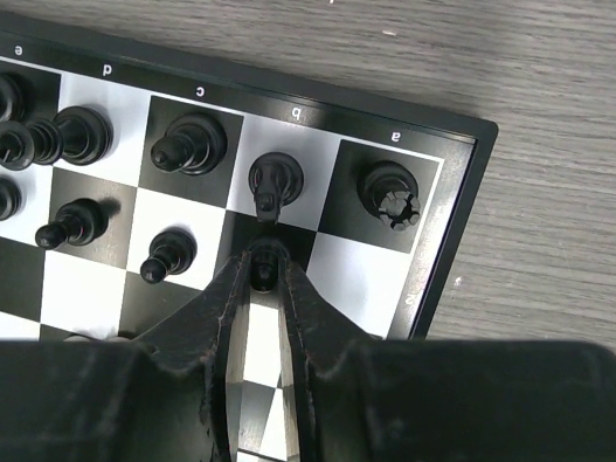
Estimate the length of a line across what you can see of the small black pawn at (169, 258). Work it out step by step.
Actual size ≈ 1.4 cm
Opposite edges: (150, 250), (189, 267)
Size in pixels = √((189 - 150)² + (267 - 250)²) = 43 px
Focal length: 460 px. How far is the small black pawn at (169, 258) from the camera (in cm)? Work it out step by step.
Depth = focal length × actual size / size in pixels = 460 × 1.4 / 43 = 15.0 cm
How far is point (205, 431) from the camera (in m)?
0.060
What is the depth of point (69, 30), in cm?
14.8
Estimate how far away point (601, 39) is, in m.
0.141
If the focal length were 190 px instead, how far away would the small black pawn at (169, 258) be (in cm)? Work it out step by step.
Depth = focal length × actual size / size in pixels = 190 × 1.4 / 43 = 6.2 cm
